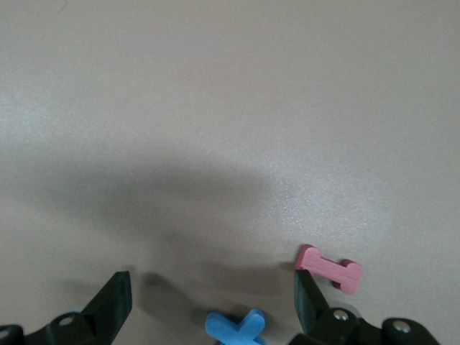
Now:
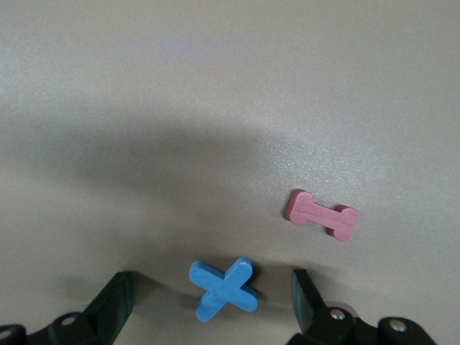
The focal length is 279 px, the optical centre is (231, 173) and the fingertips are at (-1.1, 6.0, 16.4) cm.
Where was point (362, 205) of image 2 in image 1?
[366, 259]
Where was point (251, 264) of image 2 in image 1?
[264, 316]
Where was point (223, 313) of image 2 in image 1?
out of view
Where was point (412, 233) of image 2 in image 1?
[415, 287]
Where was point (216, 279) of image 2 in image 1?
[230, 330]
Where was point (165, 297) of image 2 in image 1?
out of view
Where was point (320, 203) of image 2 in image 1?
[326, 258]
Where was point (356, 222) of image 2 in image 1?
[360, 276]
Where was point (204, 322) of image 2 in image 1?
out of view
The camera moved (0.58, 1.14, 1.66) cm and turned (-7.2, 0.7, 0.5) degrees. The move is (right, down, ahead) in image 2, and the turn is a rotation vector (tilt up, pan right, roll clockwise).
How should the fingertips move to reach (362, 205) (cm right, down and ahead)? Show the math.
In image 1: (366, 259)
Lens distortion: small, but the shift is too small to rely on once the turn is undone
Estimated depth ≈ 14.5 cm
Right of the camera = (x - centre x) * depth / focal length = (362 - 231) * 14.5 / 279 = 6.8 cm
Down from the camera = (y - centre y) * depth / focal length = (205 - 173) * 14.5 / 279 = 1.7 cm
From the fingertips = (right, down, depth) - fingertips = (6.8, 1.7, 14.5) - (-1.1, 6.0, 16.4) = (7.9, -4.3, -1.9) cm
Is that point where the fingertips would close? no
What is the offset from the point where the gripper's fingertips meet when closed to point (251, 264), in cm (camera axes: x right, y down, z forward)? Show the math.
In image 1: (264, 316)
Lens distortion: small
Corrected for the turn = (264, 316) rotated by (7.2, -0.7, -0.5) degrees = (260, 274)
Shift in y = 274 - 264 = 10 px
Pixels from centre = 274 - 173 = 101 px
Depth = (focal length * move down - pixels from centre * move ahead) / shift = (279 * 1.14 - 101 * 1.66) / 10 = (318.06 - 167.66) / 10 = 150.4 / 10 = 15.0 cm
Right of the camera = (x - centre x) * depth / focal length = (251 - 231) * 15.0 / 279 = 1.1 cm
Down from the camera = (y - centre y) * depth / focal length = (264 - 173) * 15.0 / 279 = 4.9 cm
From the fingertips = (right, down, depth) - fingertips = (1.1, 4.9, 15.0) - (-1.1, 6.0, 16.4) = (2.2, -1.1, -1.4) cm
Is that point where the fingertips would close? maybe
